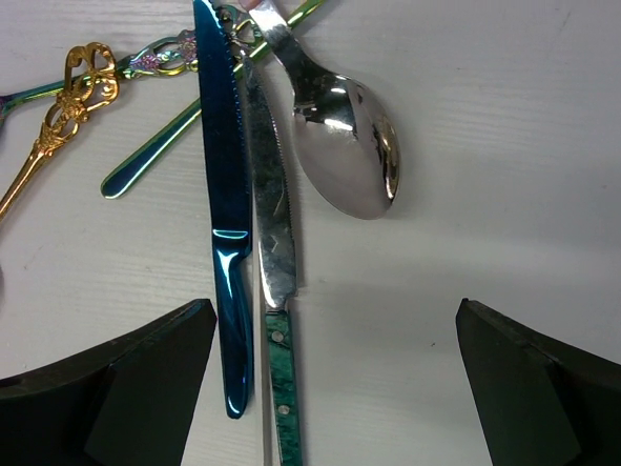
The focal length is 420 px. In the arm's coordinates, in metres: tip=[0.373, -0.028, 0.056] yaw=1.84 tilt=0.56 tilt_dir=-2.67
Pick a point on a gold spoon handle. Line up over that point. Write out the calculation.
Gold spoon handle: pixel (53, 115)
Where the gripper would land: (348, 260)
Error right in the picture ≈ -0.141 m
Error up in the picture ≈ 0.069 m
Picture right, in the arm's axes = (cos(yaw), sin(yaw)) = (cos(1.84), sin(1.84)) = (-0.266, 0.964)
Picture up, in the arm's axes = (-sin(yaw), cos(yaw)) = (-0.964, -0.266)
Move = error right × picture right + error up × picture up = -0.141 × (-0.266, 0.964) + 0.069 × (-0.964, -0.266) = (-0.029, -0.154) m
Target = tip + move = (0.373, -0.028) + (-0.029, -0.154) = (0.344, -0.182) m
Distance to move = √((-0.029)² + (-0.154)²) = 0.157 m
Lined up before moving (within 0.02 m)? 0.157 ≥ 0.02, so no
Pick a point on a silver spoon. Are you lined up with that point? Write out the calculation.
Silver spoon: pixel (347, 137)
Where the gripper would land: (348, 260)
Error right in the picture ≈ 0.002 m
Error up in the picture ≈ 0.057 m
Picture right, in the arm's axes = (cos(yaw), sin(yaw)) = (cos(1.84), sin(1.84)) = (-0.266, 0.964)
Picture up, in the arm's axes = (-sin(yaw), cos(yaw)) = (-0.964, -0.266)
Move = error right × picture right + error up × picture up = 0.002 × (-0.266, 0.964) + 0.057 × (-0.964, -0.266) = (-0.055, -0.013) m
Target = tip + move = (0.373, -0.028) + (-0.055, -0.013) = (0.318, -0.041) m
Distance to move = √((-0.055)² + (-0.013)²) = 0.057 m
Lined up (within 0.02 m)? 0.057 ≥ 0.02, so no
